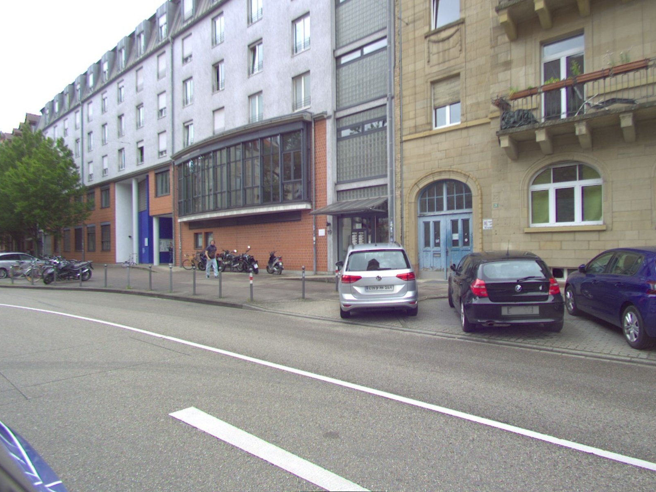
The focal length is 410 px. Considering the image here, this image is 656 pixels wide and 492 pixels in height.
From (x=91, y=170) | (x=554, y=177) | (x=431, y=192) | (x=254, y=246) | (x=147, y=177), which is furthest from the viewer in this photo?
(x=91, y=170)

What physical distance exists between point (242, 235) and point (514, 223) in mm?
14958

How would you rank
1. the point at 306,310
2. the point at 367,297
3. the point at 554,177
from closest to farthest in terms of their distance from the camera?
the point at 367,297
the point at 306,310
the point at 554,177

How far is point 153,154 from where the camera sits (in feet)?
101

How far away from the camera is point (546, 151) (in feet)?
38.8

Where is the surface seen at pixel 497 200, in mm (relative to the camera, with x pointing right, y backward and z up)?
(5481, -12999, 1425)

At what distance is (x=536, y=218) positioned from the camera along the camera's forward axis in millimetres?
12692

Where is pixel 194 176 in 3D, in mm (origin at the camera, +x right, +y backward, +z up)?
(-8066, -25260, 4092)

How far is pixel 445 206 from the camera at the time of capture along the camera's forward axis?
14.9 metres

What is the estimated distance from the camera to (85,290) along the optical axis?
1781cm

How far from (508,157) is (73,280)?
806 inches

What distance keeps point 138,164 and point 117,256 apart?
330 inches

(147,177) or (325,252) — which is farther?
(147,177)

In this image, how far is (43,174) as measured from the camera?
3236 centimetres

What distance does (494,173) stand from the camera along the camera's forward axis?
13.0 metres

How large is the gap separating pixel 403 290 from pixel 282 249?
42.5 ft

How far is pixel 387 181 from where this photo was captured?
54.8 feet

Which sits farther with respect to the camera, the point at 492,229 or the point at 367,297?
the point at 492,229

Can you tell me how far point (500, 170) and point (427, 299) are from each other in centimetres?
502

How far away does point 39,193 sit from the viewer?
107 feet

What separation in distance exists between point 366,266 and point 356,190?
31.9 feet

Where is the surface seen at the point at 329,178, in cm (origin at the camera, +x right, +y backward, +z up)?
(11, -1860, 297)

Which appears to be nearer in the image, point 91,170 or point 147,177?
point 147,177
